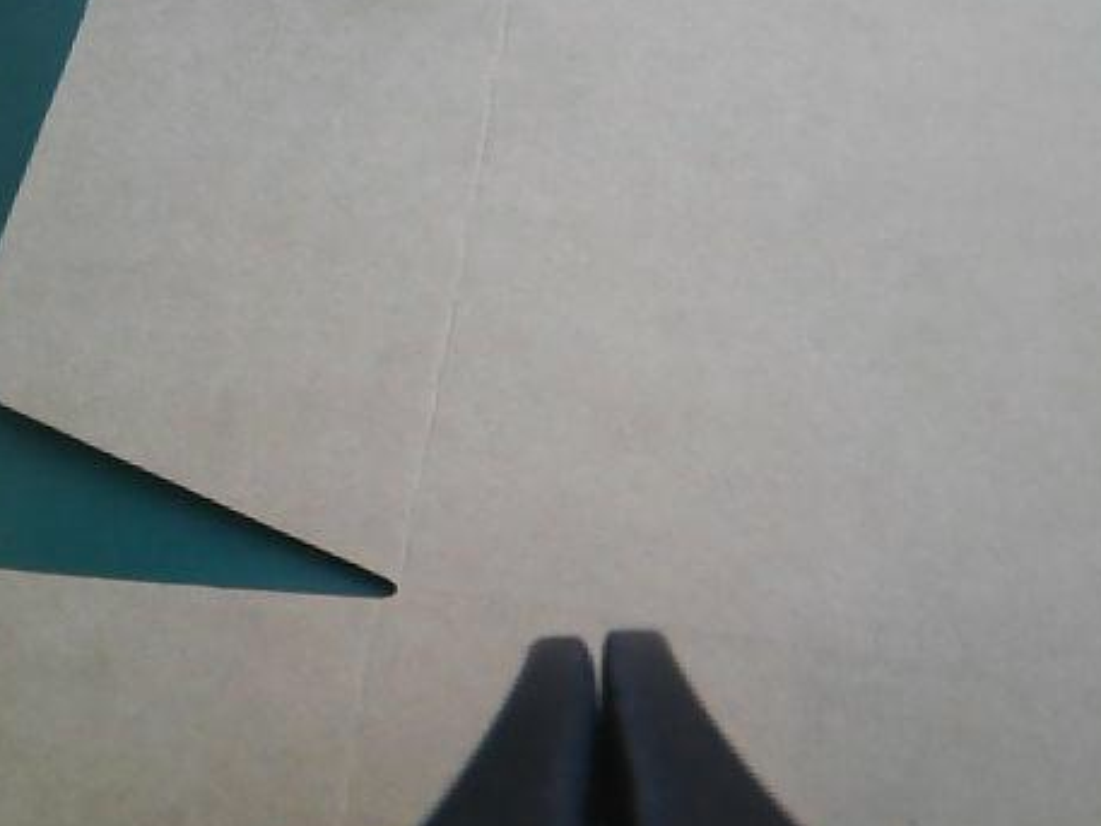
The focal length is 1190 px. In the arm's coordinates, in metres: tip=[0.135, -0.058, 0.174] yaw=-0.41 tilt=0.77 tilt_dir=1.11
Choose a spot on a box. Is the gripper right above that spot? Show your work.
Box: at (837, 326)
Spot straight below the gripper: (577, 814)
Error right in the image ≈ 0.058 m
Error up in the image ≈ 0.097 m
Image right, in the arm's axes = (cos(yaw), sin(yaw)) = (cos(-0.41), sin(-0.41)) = (0.917, -0.399)
Image up, in the arm's axes = (-sin(yaw), cos(yaw)) = (0.399, 0.917)
Move = error right · image right + error up · image up = 0.058 · (0.917, -0.399) + 0.097 · (0.399, 0.917) = (0.092, 0.066) m
Target = tip + move = (0.135, -0.058) + (0.092, 0.066) = (0.227, 0.008) m
Length of the move = √(0.092² + 0.066²) = 0.113 m
Lined up (within 0.02 m)? 0.113 ≥ 0.02, so no
